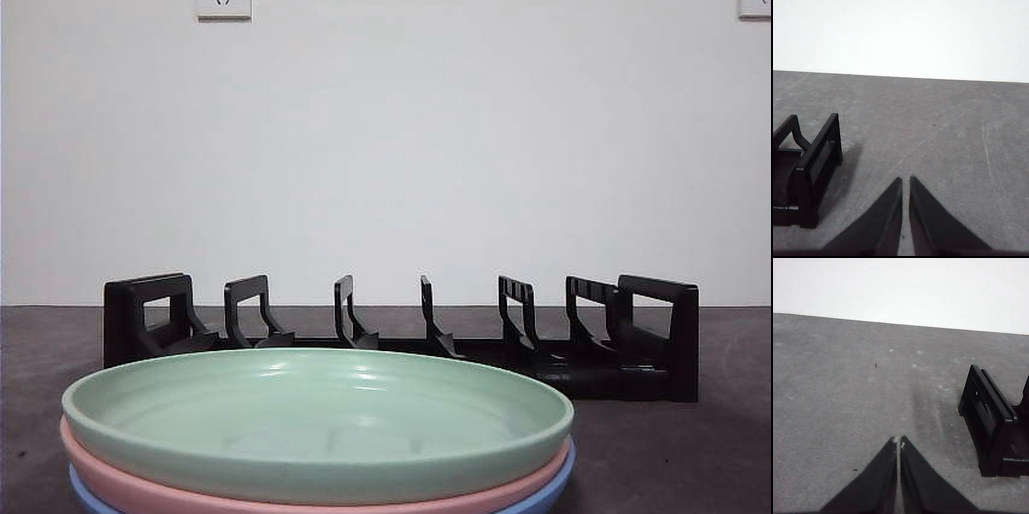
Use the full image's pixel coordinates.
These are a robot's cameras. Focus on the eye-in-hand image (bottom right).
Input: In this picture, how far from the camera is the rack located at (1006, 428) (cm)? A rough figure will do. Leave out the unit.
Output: 23
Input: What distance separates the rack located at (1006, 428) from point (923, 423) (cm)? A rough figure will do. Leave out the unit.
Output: 12
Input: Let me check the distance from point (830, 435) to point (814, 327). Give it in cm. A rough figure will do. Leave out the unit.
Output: 40
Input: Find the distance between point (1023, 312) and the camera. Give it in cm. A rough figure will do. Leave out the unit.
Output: 68
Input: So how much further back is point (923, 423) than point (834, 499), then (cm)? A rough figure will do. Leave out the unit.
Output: 26
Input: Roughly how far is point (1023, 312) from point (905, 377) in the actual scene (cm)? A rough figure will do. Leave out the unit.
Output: 45
